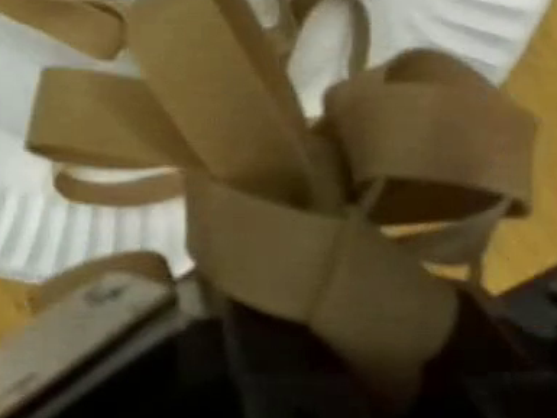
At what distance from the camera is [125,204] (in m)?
0.33

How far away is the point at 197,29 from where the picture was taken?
14.0 cm

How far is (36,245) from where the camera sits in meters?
0.32

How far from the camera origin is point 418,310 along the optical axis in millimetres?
126

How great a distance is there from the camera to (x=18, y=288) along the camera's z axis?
347 millimetres

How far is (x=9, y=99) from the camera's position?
29.5 cm

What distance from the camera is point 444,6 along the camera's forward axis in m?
0.31

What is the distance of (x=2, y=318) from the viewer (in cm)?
35.6
